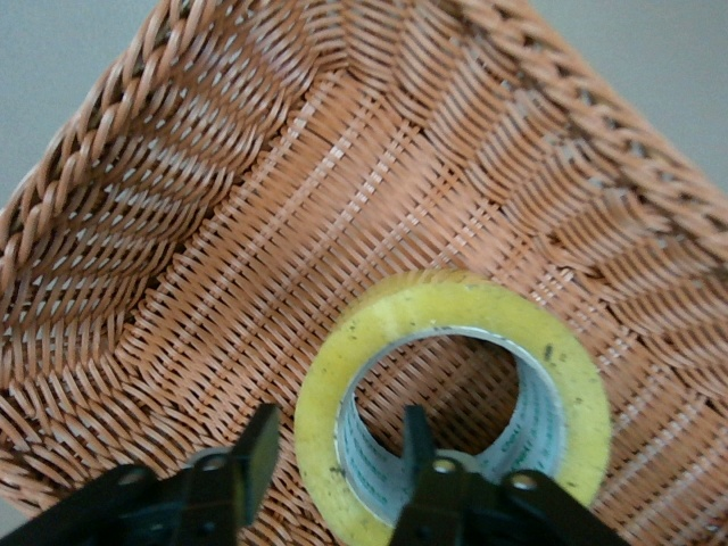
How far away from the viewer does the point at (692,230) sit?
It's roughly 14.3 cm from the lens.
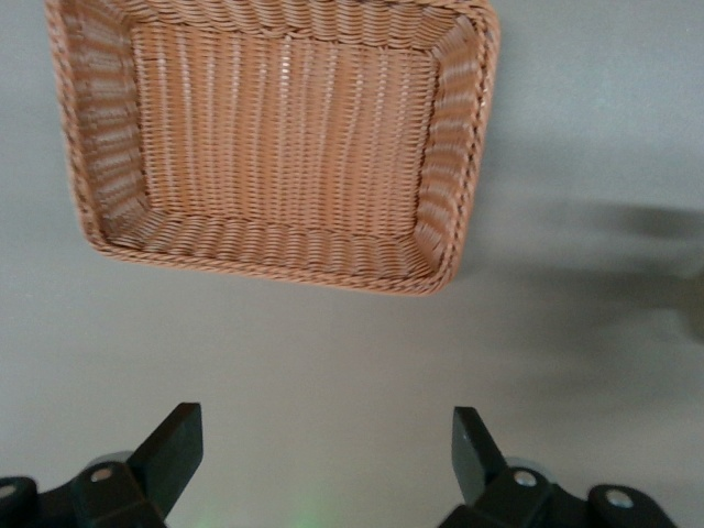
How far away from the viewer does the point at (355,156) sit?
It's roughly 40.8 cm from the lens.
